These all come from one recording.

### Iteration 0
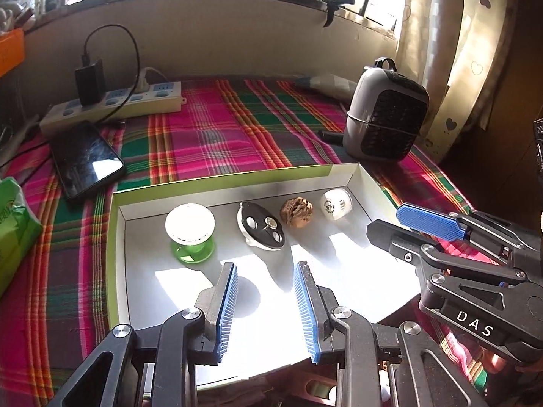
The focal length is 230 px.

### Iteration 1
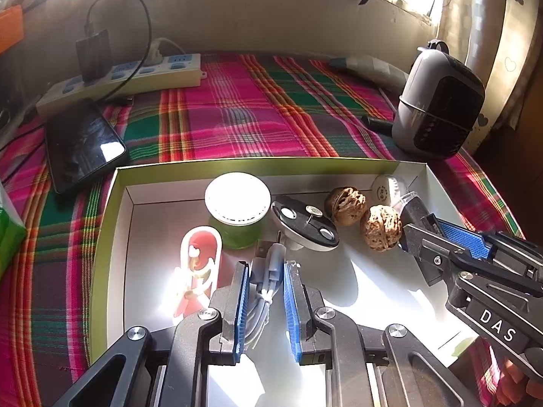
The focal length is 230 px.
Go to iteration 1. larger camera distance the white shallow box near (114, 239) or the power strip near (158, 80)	The power strip.
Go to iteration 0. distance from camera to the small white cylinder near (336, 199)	21.0 cm.
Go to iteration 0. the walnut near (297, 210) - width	2.7 cm.
